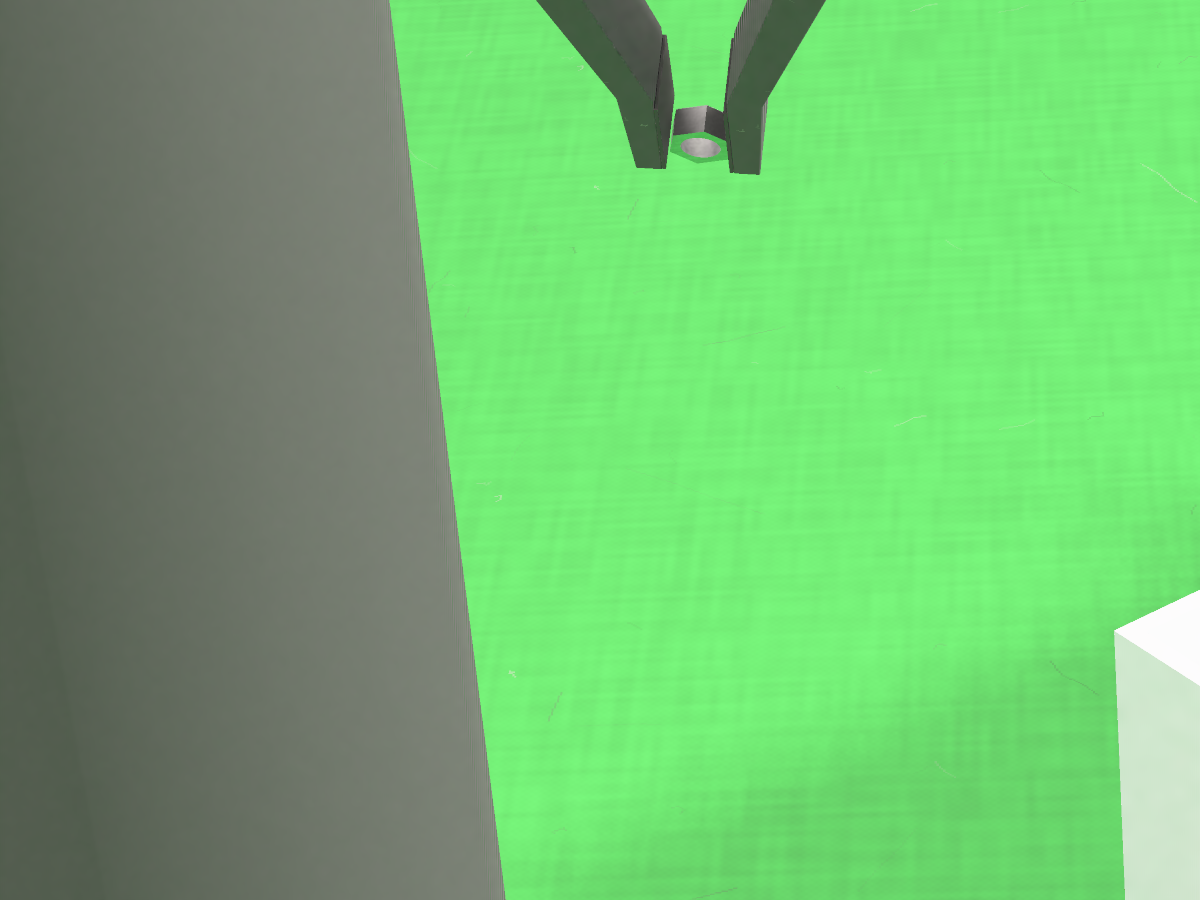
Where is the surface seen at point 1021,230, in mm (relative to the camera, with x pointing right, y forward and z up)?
(138, 1383, 72)

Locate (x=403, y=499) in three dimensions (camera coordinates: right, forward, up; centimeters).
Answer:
(-1.7, 37.4, -0.4)

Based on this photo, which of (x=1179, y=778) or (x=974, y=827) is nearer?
(x=1179, y=778)

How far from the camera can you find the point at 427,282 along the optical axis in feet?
4.566

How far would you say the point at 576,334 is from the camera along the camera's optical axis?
53.21 inches

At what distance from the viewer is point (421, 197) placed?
1445 millimetres

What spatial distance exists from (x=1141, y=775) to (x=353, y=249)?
63.7 cm

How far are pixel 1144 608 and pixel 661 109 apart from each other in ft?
1.114

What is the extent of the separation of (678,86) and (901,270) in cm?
16.6

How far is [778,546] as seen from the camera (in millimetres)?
1230

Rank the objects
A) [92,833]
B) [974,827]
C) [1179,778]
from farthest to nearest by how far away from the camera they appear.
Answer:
[974,827]
[1179,778]
[92,833]

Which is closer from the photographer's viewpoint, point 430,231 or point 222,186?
point 222,186

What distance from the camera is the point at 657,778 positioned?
1.135m

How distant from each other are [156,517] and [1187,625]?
63.5 centimetres

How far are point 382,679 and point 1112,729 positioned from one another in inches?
30.61

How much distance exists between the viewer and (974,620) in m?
1.187

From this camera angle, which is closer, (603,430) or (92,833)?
(92,833)

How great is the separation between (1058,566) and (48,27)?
0.894m

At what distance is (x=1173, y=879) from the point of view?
38.45 inches

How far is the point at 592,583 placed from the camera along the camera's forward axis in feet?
4.011

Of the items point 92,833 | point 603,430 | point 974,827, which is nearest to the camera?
point 92,833

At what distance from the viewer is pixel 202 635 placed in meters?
0.361

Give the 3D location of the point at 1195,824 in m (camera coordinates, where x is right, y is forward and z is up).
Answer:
(0.136, 0.960, -0.085)
